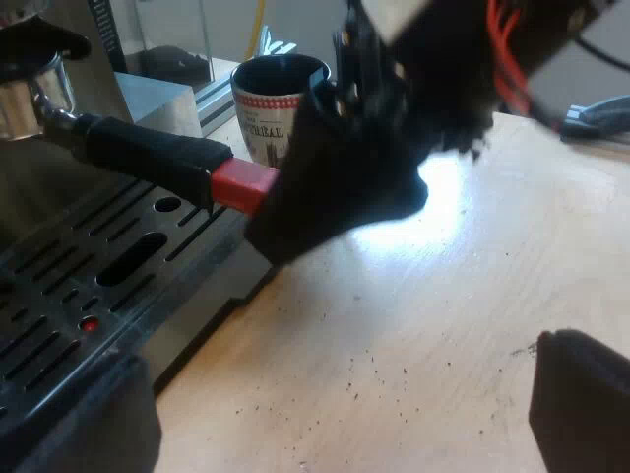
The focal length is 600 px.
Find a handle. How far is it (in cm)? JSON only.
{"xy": [148, 150], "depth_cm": 28.6}
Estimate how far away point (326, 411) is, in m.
0.347
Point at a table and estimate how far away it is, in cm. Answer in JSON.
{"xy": [463, 315], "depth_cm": 40.3}
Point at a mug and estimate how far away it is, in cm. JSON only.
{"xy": [279, 108], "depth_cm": 45.3}
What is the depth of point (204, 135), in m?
0.604
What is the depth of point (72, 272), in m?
0.366
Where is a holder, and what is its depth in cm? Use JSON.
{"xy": [59, 118], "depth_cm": 30.3}
